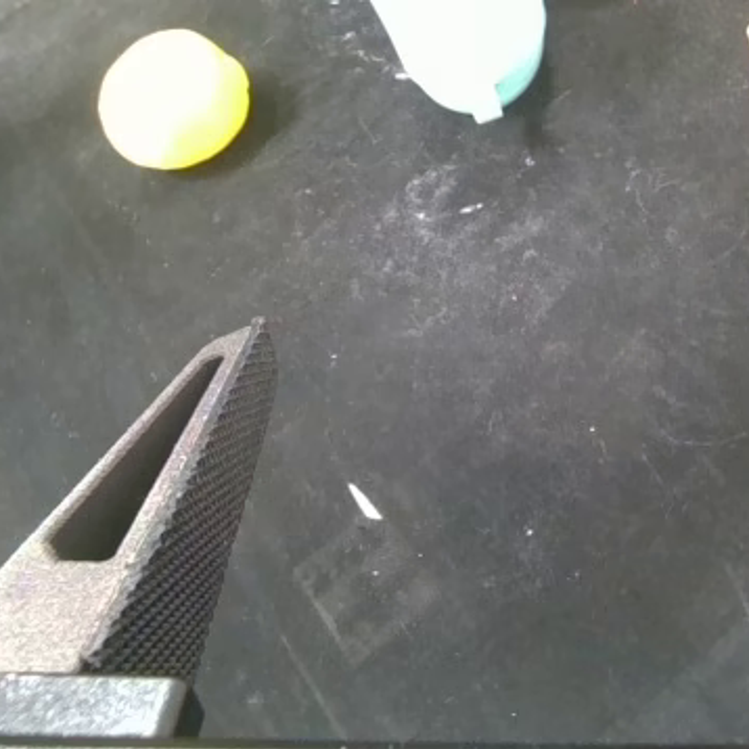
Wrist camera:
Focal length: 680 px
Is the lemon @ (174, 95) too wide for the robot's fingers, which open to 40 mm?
yes

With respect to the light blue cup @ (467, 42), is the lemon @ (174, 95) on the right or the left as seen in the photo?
left

